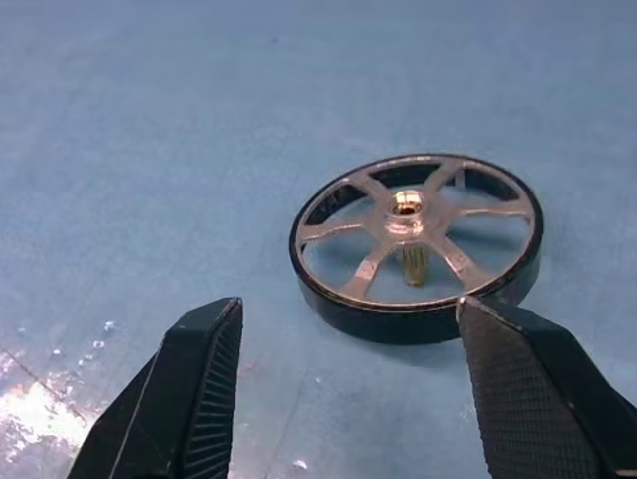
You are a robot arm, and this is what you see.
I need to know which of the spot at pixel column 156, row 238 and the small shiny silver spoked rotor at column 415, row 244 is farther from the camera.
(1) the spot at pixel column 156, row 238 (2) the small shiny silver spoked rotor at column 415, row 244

(1)

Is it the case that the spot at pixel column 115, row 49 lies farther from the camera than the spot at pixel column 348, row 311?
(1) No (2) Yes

(2)

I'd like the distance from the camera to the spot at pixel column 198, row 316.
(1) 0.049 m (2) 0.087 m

(2)

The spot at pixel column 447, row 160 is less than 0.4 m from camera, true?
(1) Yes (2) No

(1)

